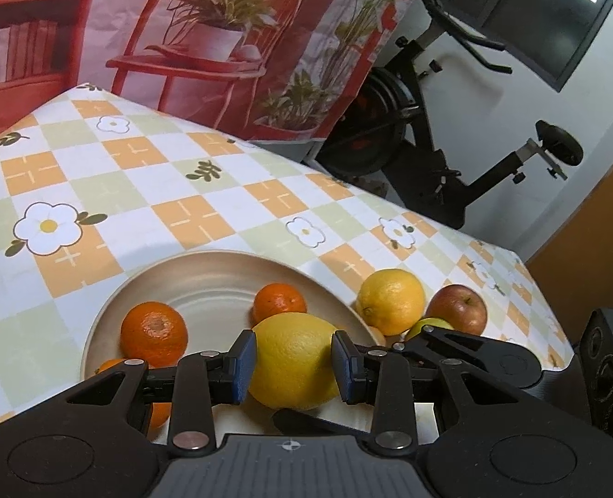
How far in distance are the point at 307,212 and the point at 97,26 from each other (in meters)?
0.516

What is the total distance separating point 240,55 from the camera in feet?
2.445

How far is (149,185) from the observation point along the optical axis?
0.282 metres

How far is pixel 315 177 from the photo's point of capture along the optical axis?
445 mm

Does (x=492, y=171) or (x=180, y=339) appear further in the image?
(x=492, y=171)

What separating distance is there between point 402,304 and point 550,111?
142.2cm

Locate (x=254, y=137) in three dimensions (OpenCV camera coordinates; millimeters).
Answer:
(-163, -355, 1048)

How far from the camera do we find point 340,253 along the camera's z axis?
0.346m

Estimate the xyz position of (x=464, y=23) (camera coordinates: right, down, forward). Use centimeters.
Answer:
(75.1, -105.5, 123.5)

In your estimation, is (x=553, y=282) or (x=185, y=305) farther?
(x=553, y=282)

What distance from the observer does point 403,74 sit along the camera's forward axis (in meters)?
1.200

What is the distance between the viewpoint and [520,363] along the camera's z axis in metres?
0.174

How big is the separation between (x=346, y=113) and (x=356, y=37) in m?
0.412

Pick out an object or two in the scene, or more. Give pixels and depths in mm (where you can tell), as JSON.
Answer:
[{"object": "beige plate", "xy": [216, 264], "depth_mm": 227}, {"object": "exercise bike", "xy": [413, 130], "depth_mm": 1261}, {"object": "large yellow lemon", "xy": [293, 368], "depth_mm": 153}, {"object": "red apple", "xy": [457, 308], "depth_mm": 285}, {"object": "green apple", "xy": [442, 324]}]

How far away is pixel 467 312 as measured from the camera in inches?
11.13

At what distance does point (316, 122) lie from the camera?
1206mm

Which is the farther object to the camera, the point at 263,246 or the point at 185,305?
the point at 263,246

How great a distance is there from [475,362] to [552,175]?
1185mm
